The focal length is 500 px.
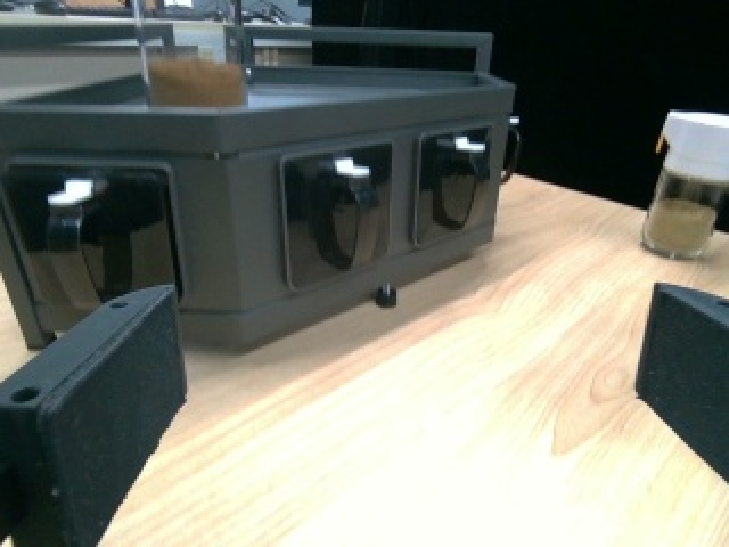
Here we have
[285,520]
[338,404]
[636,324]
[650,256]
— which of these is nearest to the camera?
[285,520]

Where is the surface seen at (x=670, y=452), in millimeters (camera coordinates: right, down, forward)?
(151, 88, 245)

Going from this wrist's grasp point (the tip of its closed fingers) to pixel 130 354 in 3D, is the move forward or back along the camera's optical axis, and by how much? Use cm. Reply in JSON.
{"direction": "back", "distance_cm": 3.7}

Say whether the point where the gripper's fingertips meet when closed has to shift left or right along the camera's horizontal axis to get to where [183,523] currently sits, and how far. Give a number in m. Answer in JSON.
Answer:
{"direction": "left", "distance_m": 0.080}

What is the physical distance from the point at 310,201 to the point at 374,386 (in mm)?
108

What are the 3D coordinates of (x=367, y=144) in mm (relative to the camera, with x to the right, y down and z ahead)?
(2, -73, 280)

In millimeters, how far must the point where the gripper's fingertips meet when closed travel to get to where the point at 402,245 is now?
228

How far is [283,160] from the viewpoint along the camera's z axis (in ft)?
0.811

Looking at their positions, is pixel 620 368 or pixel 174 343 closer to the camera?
pixel 174 343

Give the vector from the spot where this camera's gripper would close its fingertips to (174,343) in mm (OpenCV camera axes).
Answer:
(-44, 6, -20)

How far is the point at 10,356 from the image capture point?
0.923 feet

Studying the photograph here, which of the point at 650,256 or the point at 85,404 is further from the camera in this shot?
the point at 650,256

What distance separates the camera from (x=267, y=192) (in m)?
0.250

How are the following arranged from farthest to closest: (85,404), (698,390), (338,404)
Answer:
(338,404) > (698,390) > (85,404)

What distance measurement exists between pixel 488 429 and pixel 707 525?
0.315 ft

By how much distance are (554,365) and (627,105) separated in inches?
28.80

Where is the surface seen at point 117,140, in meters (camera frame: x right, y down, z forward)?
(-0.116, -0.062, 0.229)

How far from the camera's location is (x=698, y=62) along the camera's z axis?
2.496ft

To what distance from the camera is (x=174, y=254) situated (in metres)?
0.247

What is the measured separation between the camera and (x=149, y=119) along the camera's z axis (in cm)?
22.4

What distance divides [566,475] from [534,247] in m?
0.280

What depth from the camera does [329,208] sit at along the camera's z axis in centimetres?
27.3

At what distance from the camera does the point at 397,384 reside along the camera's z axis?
0.280 metres

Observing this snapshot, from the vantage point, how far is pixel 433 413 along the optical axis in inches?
10.24

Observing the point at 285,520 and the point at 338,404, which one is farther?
the point at 338,404

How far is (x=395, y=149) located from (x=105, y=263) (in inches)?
6.75
